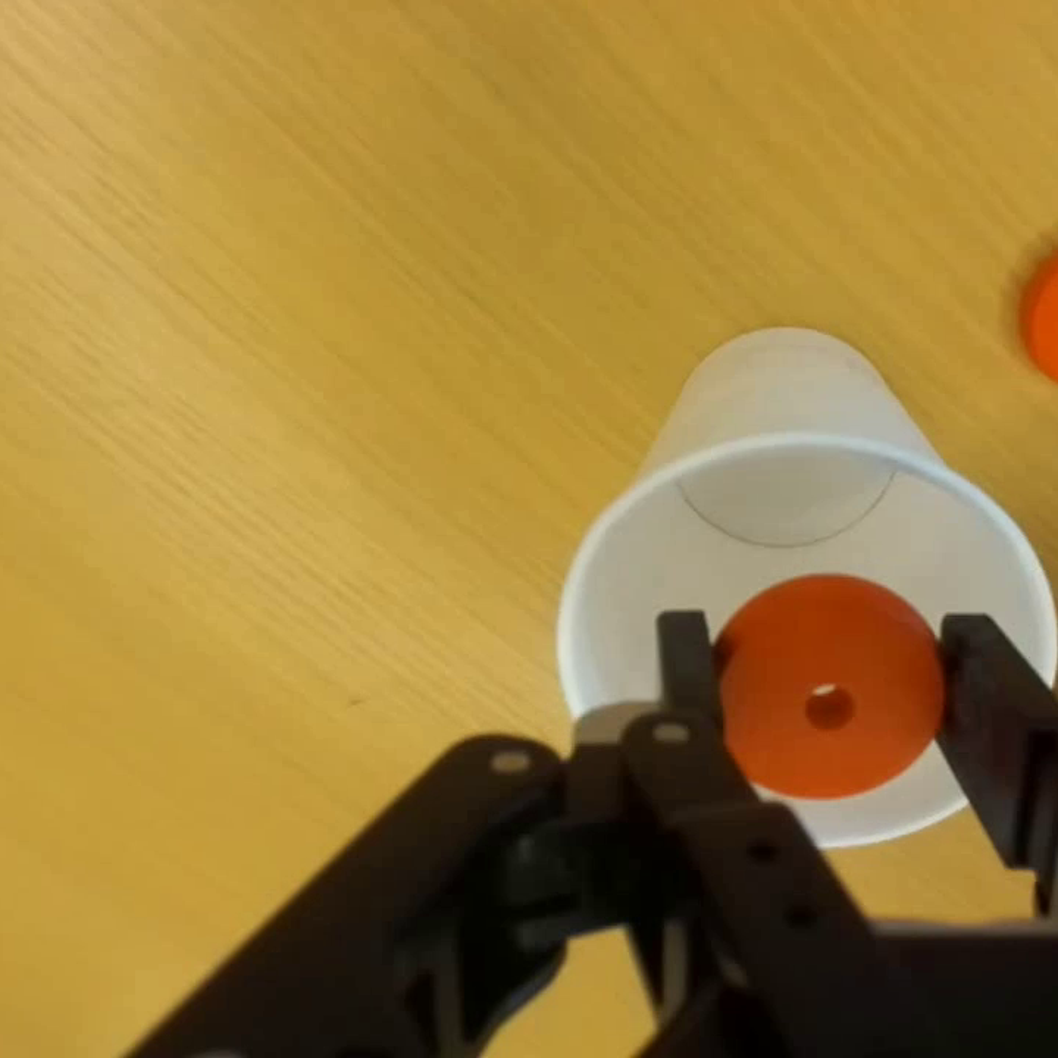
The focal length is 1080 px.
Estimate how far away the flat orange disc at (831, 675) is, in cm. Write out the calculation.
Real span ≈ 3.5 cm
Edges: (822, 575), (842, 796)
Apparent span = √((842 − 822)² + (796 − 575)²) = 222 px
Distance = focal length × real span ÷ apparent span = 1080 × 3.5 ÷ 222 = 17.0 cm
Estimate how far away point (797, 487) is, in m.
0.288
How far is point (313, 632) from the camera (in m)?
0.336
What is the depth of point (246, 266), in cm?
28.3
